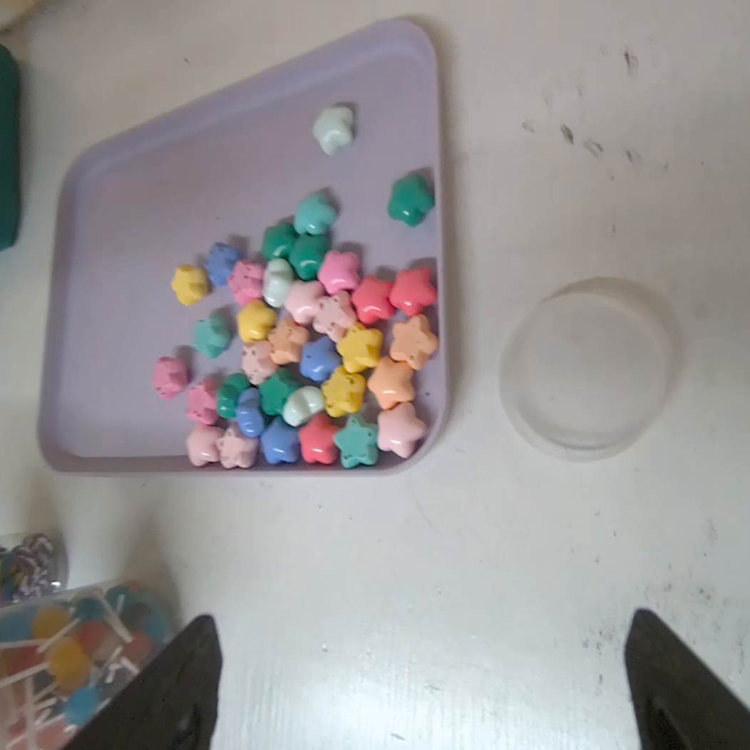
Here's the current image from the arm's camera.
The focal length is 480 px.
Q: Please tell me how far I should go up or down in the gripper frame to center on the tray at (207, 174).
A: 5.6 cm up
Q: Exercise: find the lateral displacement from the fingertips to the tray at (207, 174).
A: 13.7 cm left
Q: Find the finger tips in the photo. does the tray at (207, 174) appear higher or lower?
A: higher
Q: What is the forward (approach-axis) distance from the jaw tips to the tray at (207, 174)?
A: 27.2 cm
